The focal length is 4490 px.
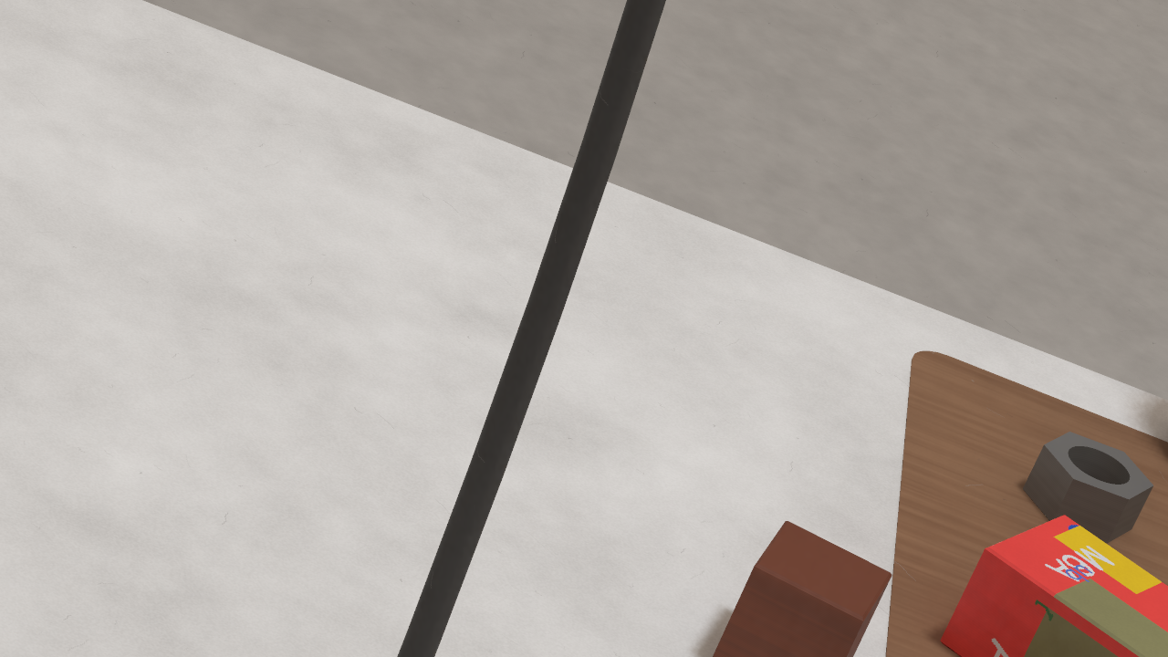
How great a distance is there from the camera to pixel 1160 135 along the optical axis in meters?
4.443

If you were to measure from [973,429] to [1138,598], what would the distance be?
151 mm

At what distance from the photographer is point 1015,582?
1.274 m

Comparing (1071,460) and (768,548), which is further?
(1071,460)

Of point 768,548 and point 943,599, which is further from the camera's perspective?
point 943,599

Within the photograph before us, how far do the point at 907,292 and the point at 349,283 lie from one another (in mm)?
2560

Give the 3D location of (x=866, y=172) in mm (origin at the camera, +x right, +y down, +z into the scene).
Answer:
(257, -142, 4087)

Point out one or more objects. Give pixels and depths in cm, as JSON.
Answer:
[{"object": "nut", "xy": [1088, 485], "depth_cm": 137.9}]

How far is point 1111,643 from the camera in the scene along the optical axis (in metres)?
1.259

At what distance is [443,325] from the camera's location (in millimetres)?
1352

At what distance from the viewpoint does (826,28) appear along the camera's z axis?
4359 millimetres

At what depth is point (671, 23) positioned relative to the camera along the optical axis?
4.224 m

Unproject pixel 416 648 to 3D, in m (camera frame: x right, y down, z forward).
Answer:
(-0.034, 0.065, 0.907)

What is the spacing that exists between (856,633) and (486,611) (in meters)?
0.100

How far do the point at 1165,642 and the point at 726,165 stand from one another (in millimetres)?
2725

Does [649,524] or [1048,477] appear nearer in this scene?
[649,524]

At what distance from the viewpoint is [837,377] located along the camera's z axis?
1422 millimetres

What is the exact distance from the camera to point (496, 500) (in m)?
1.270
